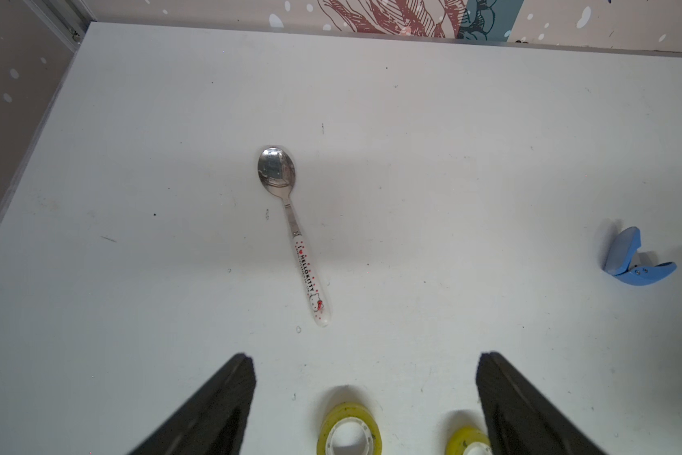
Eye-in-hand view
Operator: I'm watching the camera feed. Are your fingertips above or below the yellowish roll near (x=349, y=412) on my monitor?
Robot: Above.
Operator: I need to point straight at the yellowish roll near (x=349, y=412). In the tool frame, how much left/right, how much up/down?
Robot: Left by 1.4 centimeters, down by 14.3 centimeters.
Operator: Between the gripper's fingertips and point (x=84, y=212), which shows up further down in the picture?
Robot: The gripper's fingertips.
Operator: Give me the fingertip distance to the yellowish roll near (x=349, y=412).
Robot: 15.6 centimeters.
